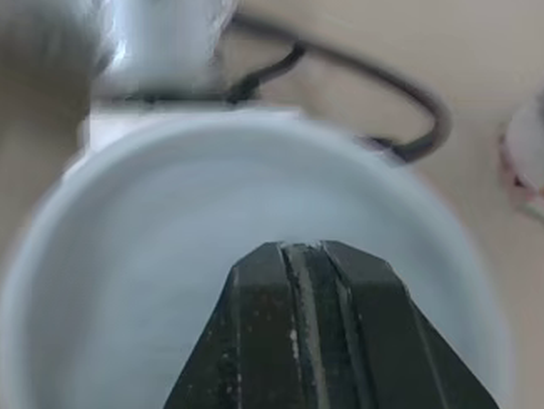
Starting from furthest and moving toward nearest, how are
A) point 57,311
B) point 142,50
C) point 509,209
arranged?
point 509,209 > point 142,50 > point 57,311

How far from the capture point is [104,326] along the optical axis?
0.300 feet

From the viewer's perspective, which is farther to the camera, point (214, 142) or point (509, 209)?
point (509, 209)

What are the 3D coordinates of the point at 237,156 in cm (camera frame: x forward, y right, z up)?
(9.9, -0.5, 0.7)

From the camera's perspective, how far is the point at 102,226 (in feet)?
0.30

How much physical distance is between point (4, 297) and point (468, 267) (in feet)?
0.22

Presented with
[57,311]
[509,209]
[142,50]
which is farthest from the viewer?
[509,209]

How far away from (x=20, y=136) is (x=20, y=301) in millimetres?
192

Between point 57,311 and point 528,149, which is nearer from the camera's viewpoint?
point 57,311

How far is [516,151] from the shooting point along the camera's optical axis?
0.950ft

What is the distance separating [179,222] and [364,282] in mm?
31

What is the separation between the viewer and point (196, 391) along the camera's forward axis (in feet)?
0.22

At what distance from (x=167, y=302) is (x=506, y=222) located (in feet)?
0.76

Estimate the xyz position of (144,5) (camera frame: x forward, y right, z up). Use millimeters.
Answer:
(214, -42, 65)

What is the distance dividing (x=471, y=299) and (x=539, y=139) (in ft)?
0.66

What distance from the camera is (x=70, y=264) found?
88 millimetres

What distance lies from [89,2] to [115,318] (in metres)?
0.15

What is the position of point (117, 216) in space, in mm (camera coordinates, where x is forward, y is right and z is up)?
(93, -22, -2)

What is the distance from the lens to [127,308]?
9.3 centimetres

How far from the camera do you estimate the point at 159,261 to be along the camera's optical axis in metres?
0.10

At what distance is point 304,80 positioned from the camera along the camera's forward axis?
291 millimetres

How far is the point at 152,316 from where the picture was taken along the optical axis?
0.09m

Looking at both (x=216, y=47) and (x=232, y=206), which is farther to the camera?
(x=216, y=47)
